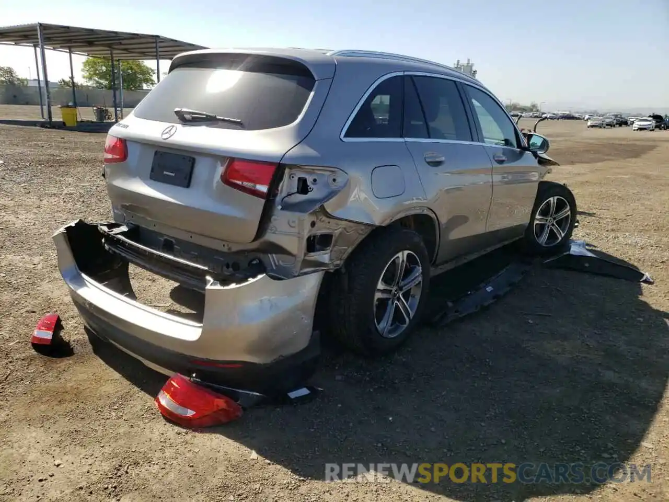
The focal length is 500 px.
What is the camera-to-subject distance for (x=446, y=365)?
348cm

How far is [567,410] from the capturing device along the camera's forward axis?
301 cm

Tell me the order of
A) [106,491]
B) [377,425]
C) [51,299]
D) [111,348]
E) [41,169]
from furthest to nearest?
[41,169] > [51,299] > [111,348] > [377,425] > [106,491]

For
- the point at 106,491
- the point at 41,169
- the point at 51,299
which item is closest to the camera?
the point at 106,491

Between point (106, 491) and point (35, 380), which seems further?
point (35, 380)

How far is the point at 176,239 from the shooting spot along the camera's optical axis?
3020 millimetres

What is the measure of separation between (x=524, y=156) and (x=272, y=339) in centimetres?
336

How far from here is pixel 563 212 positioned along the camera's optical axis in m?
5.75

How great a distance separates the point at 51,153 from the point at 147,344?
12.0m

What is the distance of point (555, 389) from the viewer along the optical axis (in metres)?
3.23

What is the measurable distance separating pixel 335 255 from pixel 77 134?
19394 mm

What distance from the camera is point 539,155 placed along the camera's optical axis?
16.9 feet

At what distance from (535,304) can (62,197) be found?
671cm

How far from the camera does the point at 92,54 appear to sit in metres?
27.1

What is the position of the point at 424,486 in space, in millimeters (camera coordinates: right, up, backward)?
(428, -1125, -2396)

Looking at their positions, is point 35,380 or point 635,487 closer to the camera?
point 635,487

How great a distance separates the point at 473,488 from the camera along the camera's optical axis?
239cm

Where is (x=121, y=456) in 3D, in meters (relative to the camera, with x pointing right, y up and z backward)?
(-1.06, -1.02, -2.48)

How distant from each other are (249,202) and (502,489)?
187 centimetres

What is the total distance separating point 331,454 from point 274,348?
61 cm

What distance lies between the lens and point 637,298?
4.77 metres

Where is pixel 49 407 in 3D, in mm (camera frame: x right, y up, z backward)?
(-1605, -881, -2822)

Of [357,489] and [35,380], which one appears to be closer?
[357,489]
